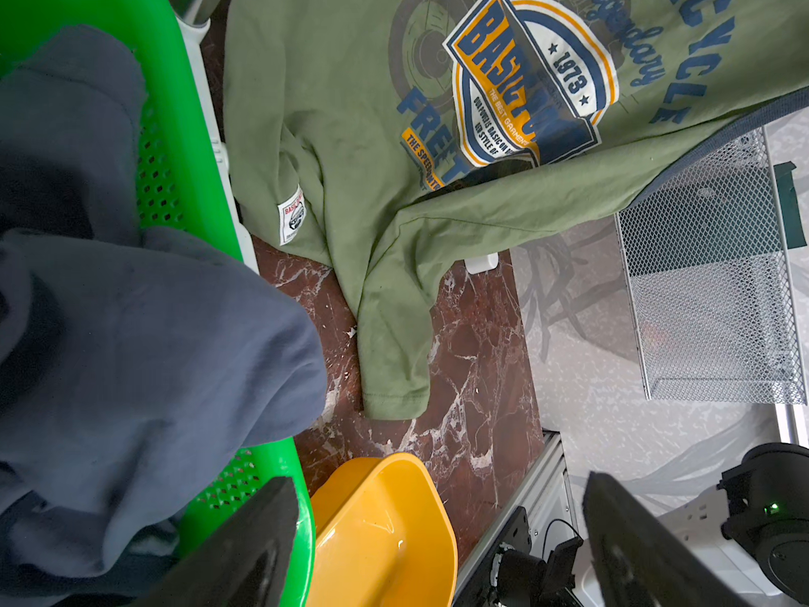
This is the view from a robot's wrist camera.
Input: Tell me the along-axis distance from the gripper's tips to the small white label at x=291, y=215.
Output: 22 cm
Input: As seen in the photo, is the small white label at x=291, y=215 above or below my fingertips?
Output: above
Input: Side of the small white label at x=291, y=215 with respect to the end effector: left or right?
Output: left
